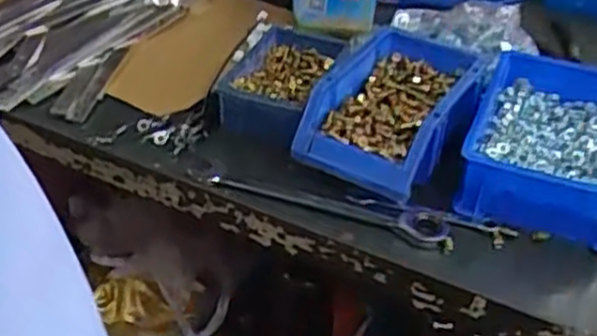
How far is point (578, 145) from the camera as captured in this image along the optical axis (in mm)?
694

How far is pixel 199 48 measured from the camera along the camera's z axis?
111.9cm

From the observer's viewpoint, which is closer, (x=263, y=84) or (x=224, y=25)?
(x=263, y=84)

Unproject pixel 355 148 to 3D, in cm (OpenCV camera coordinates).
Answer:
(5.0, -1.7, 66.3)

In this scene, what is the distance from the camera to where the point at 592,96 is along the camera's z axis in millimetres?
727

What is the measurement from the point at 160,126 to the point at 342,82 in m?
0.19

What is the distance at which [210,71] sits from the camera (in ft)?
3.73

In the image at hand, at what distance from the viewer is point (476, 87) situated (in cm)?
69.5

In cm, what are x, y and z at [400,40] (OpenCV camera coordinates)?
(10.1, -12.6, 75.0)

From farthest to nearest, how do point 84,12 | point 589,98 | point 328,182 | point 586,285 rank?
point 84,12
point 589,98
point 328,182
point 586,285

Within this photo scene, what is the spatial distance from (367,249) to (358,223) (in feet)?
0.11

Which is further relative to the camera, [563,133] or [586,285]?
[563,133]

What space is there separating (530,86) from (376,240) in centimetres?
24.1

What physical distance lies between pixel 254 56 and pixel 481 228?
1.026ft

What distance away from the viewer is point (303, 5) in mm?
912

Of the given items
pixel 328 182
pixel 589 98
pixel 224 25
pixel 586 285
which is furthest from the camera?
pixel 224 25

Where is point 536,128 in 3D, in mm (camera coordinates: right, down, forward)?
(225, -38, 723)

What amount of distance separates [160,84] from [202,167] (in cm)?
57.1

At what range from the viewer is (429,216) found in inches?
25.12

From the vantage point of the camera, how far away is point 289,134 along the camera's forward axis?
2.245ft

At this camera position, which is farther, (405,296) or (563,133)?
(563,133)

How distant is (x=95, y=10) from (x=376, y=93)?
0.42m

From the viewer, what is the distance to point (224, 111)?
2.379ft
